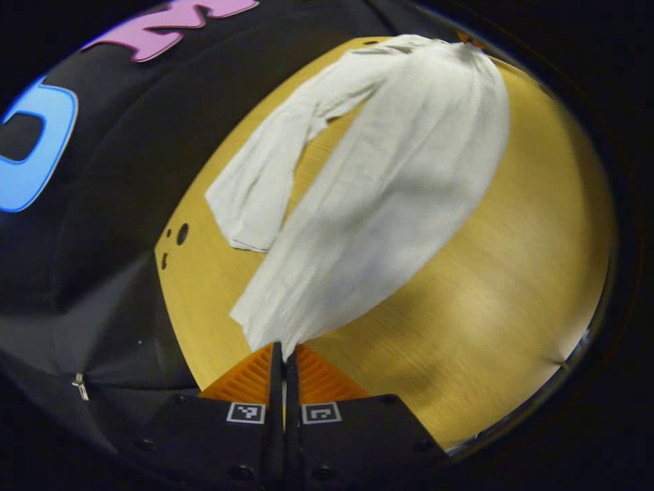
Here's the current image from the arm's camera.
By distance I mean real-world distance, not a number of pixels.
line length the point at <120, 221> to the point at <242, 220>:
356 mm
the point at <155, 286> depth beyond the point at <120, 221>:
152 mm
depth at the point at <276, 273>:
236 mm
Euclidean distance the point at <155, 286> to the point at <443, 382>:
706 mm
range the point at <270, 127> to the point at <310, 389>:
429 mm
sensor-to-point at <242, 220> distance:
304 mm
